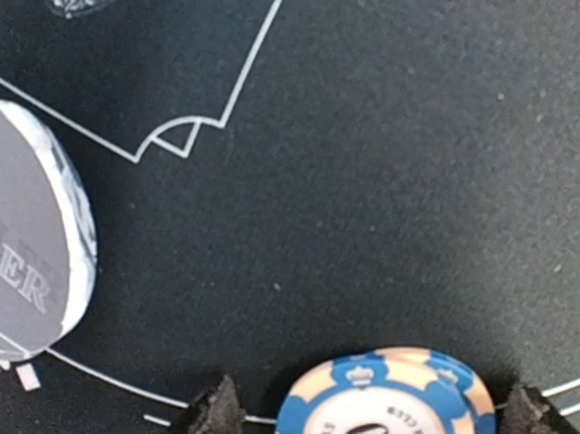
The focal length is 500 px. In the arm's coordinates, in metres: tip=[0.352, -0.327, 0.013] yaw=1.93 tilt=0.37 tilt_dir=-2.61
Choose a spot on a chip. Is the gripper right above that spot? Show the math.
Chip: pixel (368, 422)
Going straight down, the gripper lands at: (371, 410)
Offset right in the image ≈ -0.001 m
Offset up in the image ≈ 0.001 m
Image right, in the arm's axes = (cos(yaw), sin(yaw)) = (cos(1.93), sin(1.93)) = (-0.352, 0.936)
Image up, in the arm's axes = (-sin(yaw), cos(yaw)) = (-0.936, -0.352)
Move = offset right × image right + offset up × image up = -0.001 × (-0.352, 0.936) + 0.001 × (-0.936, -0.352) = (-0.001, -0.001) m
New position = tip + move = (0.352, -0.327) + (-0.001, -0.001) = (0.351, -0.328) m
Length of the move = √((-0.001)² + (-0.001)²) = 0.001 m
Lined up (within 0.02 m)? 0.001 < 0.02, so yes
